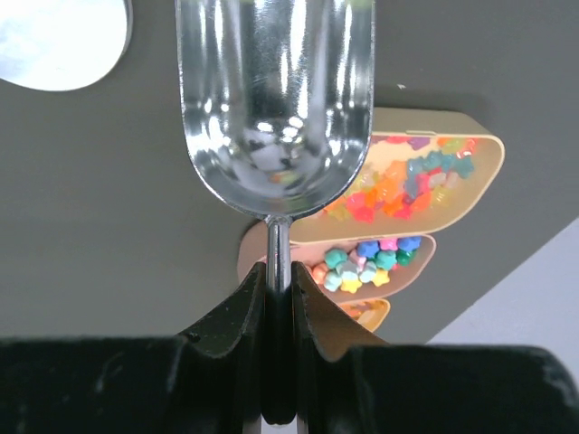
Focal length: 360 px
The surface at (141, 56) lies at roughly 19 cm from the camera.
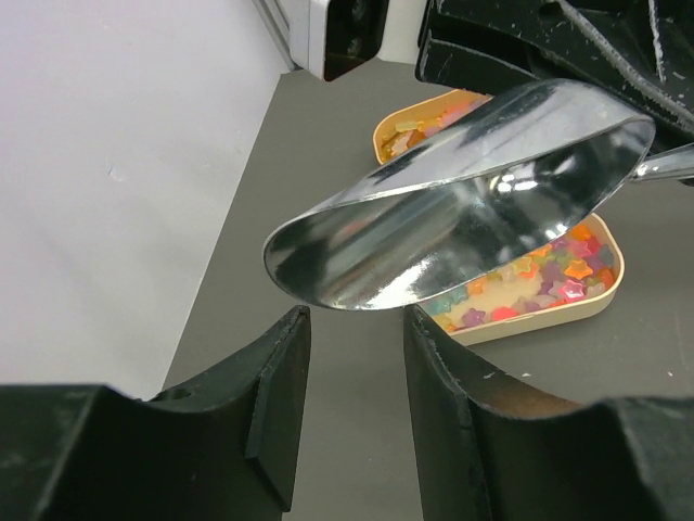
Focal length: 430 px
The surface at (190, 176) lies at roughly 56 cm from the camera.
